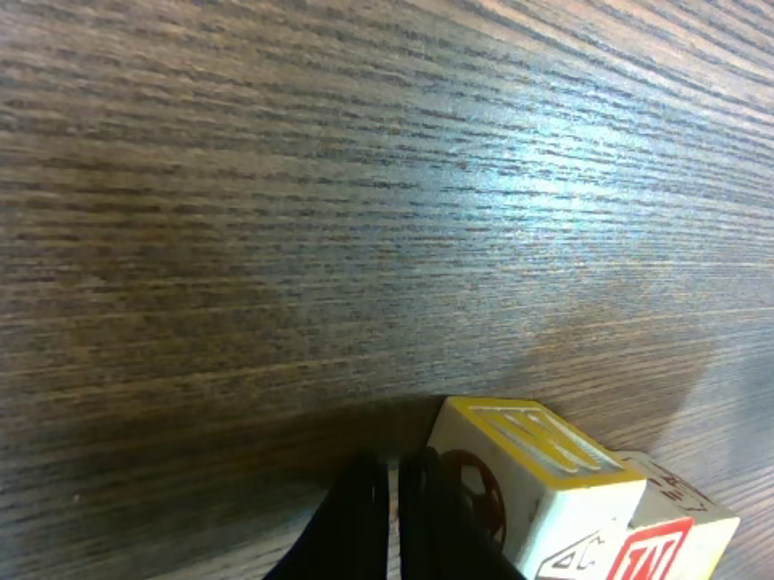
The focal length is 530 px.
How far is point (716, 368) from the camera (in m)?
0.166
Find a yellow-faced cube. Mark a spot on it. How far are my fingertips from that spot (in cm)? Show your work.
Where the fingertips would meet: pixel (394, 477), depth ≈ 9.5 cm
Yellow-faced cube: pixel (553, 490), depth ≈ 8.1 cm
Forward = object depth - fingertip depth = 8.1 - 9.5 = -1.4 cm
Right of the fingertips ≈ 2.5 cm
Down from the fingertips ≈ -0.3 cm
Straight-line distance = √(forward² + right² + down²) = √((-1.4)² + 2.5² + (-0.3)²) = 2.9 cm
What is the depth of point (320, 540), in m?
0.062
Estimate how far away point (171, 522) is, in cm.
8.1
